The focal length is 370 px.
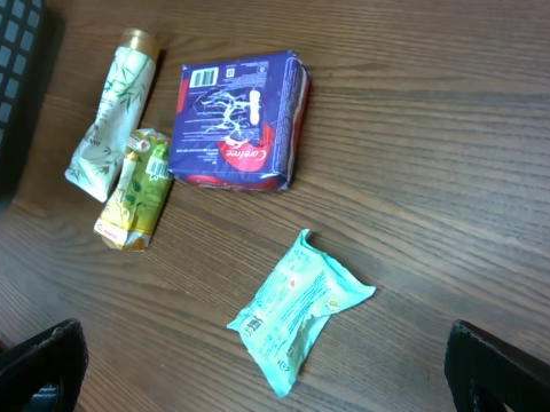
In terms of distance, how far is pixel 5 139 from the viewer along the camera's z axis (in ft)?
1.730

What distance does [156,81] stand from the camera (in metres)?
0.468

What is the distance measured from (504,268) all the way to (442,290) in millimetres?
47

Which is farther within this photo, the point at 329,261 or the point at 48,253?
the point at 48,253

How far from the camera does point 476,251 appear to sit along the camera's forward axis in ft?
0.964

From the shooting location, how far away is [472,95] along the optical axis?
1.027 ft

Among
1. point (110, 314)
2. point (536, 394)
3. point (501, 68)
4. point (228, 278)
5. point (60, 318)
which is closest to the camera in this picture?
point (536, 394)

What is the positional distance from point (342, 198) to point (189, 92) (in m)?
0.183

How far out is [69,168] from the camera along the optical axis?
44.7 centimetres

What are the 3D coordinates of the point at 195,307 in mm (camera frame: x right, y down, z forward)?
(-85, 107, 391)

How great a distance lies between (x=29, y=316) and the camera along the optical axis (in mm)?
500

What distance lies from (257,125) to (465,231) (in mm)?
193

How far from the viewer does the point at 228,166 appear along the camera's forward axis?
0.337 meters

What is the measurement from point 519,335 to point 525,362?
0.250m

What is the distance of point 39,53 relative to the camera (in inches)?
21.94

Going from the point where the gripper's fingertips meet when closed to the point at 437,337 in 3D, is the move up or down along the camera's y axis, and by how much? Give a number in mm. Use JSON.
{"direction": "down", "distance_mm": 69}

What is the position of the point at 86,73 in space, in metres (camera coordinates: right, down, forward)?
(-0.276, -0.194, 0.531)

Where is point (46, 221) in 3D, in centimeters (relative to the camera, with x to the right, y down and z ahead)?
(-32.6, 2.2, 51.7)

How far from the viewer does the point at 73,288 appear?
0.472 m

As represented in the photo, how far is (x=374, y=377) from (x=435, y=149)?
0.198m

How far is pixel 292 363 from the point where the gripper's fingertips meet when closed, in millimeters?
241

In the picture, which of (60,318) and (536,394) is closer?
(536,394)

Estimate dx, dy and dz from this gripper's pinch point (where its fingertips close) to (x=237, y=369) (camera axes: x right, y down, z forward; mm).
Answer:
(-33, 124, 265)

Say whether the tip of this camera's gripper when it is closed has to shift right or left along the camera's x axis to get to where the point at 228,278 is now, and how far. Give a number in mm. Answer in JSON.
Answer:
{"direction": "left", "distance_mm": 45}

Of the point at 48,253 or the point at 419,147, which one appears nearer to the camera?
the point at 419,147

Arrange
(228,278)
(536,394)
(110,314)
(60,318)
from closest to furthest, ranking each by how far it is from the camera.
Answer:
(536,394) → (228,278) → (110,314) → (60,318)

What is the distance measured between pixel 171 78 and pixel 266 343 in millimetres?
334
